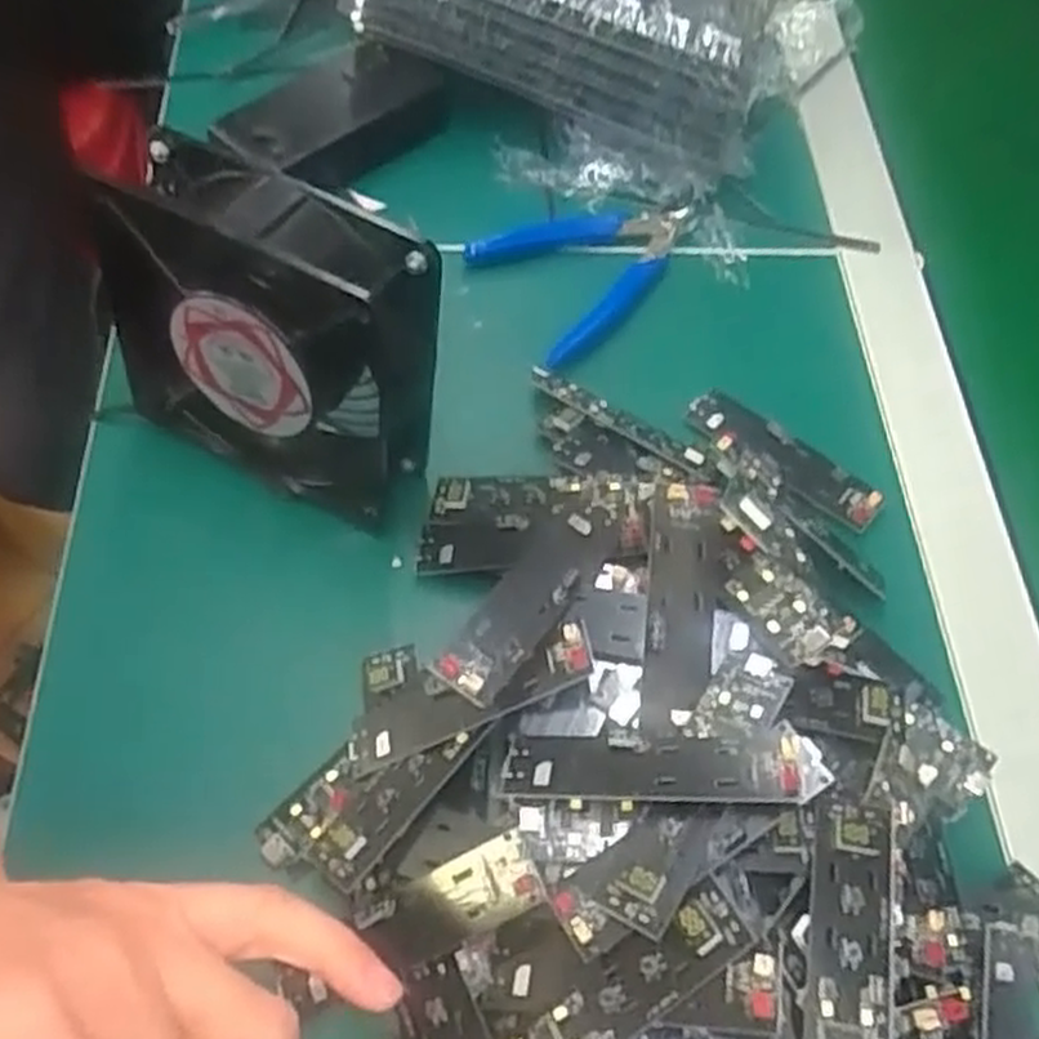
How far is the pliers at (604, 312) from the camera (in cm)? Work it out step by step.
Edges: (460, 252), (670, 252)
Real size parallel to the image plane ≈ 10.2 cm
Size in pixels = 670 - 460 = 210 px
Focal length ≈ 1000 px
Depth = focal length × real size / size in pixels = 1000 × 10.2 / 210 = 48.6 cm
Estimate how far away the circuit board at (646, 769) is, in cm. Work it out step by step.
Edges: (502, 765), (826, 765)
Real size parallel to the image plane ≈ 10.0 cm
Size in pixels = 826 - 502 = 324 px
Depth = focal length × real size / size in pixels = 1000 × 10.0 / 324 = 30.9 cm
